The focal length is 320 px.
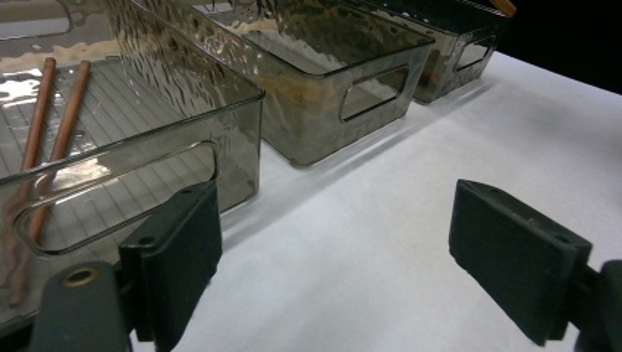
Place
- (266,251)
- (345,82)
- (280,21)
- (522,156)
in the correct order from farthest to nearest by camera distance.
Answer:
1. (280,21)
2. (522,156)
3. (345,82)
4. (266,251)

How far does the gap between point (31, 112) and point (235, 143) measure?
0.663ft

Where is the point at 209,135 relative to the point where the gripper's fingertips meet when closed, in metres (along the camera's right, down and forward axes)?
(-0.060, -0.027, 0.043)

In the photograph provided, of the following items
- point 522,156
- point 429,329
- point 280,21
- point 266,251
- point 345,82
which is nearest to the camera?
point 429,329

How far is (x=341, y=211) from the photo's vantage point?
218 mm

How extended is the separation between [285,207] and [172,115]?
0.139m

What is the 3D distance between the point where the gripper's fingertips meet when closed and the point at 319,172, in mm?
132

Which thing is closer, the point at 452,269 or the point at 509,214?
the point at 509,214

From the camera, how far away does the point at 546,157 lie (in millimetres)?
300

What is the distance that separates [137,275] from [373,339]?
0.130 metres

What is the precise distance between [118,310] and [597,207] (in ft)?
1.089

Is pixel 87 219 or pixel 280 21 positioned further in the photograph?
pixel 280 21

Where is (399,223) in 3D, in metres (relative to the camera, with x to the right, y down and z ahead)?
(0.060, 0.032, 0.217)

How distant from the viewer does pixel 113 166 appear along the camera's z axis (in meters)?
0.131

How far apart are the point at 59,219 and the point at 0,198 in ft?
0.269

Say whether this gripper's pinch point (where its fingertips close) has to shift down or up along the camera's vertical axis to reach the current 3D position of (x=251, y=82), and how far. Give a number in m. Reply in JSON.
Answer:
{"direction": "up", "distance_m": 0.060}

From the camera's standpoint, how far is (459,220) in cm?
9.3

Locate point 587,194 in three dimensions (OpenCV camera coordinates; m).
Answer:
(0.233, 0.015, 0.266)

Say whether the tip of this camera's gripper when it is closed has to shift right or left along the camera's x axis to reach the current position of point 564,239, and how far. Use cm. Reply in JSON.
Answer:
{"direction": "right", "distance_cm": 4.2}

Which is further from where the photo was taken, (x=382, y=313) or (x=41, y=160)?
(x=41, y=160)

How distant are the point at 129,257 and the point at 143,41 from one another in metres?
0.274

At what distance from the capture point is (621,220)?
0.806ft

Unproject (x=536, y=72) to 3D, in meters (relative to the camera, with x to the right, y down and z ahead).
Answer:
(0.337, -0.155, 0.472)

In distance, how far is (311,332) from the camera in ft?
0.513

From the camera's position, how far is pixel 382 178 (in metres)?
0.250

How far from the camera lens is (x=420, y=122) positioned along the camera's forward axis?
32.1cm

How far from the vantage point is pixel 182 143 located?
0.485 ft
